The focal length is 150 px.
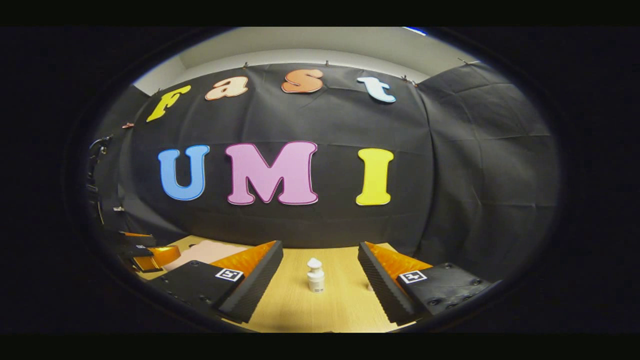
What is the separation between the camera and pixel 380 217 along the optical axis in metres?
0.625

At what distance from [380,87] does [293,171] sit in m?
0.645

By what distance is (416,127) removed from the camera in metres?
0.570

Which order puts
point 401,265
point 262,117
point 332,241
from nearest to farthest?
1. point 401,265
2. point 262,117
3. point 332,241

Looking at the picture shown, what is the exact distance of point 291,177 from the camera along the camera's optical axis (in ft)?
1.785

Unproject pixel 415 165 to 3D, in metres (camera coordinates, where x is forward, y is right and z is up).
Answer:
(0.601, 0.454, 0.144)

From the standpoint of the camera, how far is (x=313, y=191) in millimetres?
568

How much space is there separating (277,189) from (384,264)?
509 mm

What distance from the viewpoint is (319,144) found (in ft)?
1.766

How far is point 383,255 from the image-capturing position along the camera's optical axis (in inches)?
4.16

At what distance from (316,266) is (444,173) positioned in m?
0.755

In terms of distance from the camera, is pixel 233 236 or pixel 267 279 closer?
pixel 267 279

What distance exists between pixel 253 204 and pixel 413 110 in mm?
929

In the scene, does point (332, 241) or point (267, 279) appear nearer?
point (267, 279)

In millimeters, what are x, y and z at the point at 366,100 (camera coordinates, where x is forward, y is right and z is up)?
(523, 203, 459)

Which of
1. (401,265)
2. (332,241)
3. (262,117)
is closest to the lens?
(401,265)

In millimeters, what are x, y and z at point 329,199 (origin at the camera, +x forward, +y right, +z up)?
(580, 36, -31)

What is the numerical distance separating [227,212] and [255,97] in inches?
23.13

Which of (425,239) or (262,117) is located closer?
(262,117)

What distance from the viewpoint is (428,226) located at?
2.148 ft

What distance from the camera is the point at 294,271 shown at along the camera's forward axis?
0.500 meters

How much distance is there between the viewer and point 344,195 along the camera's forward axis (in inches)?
22.99

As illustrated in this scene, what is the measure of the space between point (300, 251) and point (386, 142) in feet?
2.203
